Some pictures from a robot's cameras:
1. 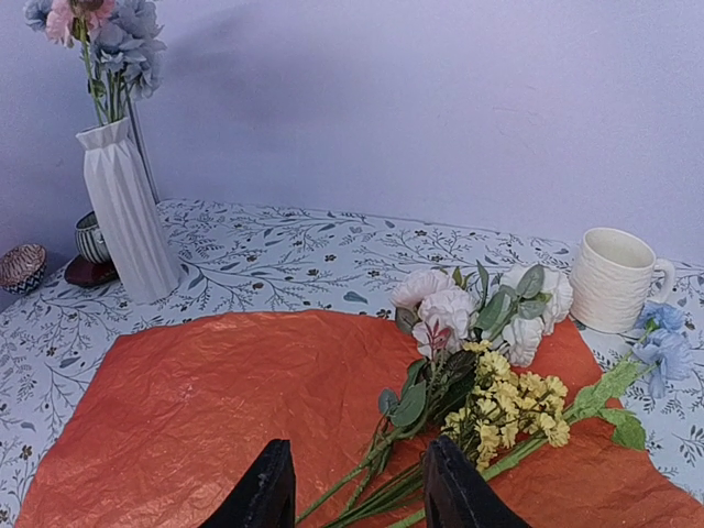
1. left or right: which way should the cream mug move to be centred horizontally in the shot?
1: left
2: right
1
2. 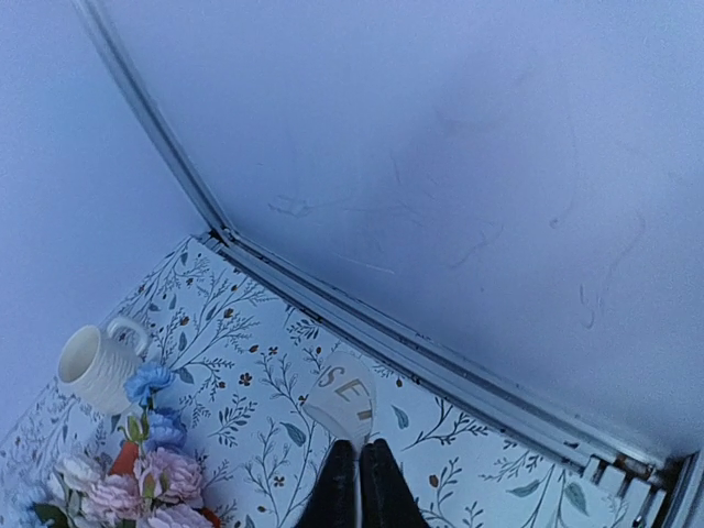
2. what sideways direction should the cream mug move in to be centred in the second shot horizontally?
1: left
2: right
2
